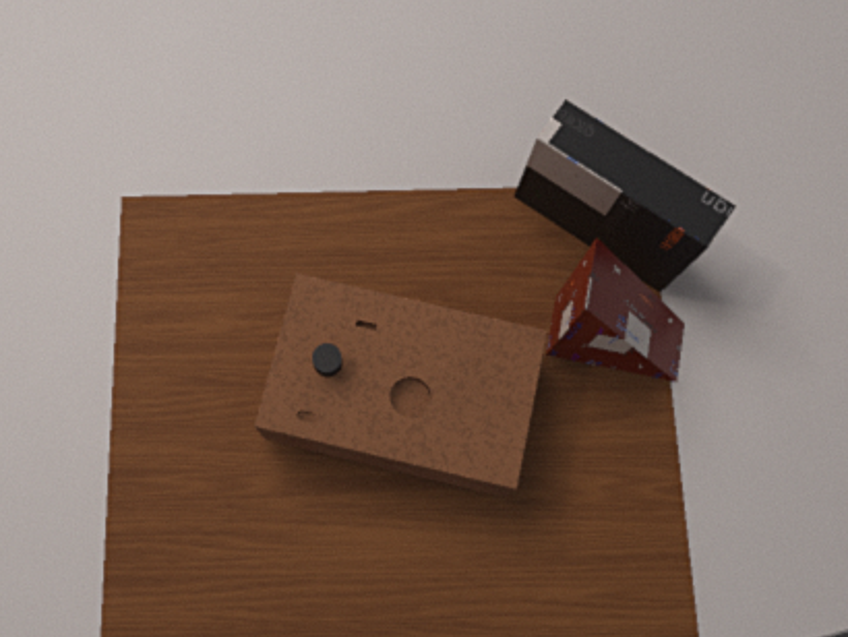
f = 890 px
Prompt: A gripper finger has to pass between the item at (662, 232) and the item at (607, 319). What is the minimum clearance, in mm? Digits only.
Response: 17

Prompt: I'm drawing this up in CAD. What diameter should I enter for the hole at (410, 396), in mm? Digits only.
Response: 24

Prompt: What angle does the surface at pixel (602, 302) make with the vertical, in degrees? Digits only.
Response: 38

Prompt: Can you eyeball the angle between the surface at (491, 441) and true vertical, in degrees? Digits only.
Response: 90

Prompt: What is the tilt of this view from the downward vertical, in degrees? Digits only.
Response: 16

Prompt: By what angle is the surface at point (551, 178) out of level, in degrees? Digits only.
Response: 90

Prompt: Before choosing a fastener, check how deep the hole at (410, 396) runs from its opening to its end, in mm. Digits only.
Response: 8

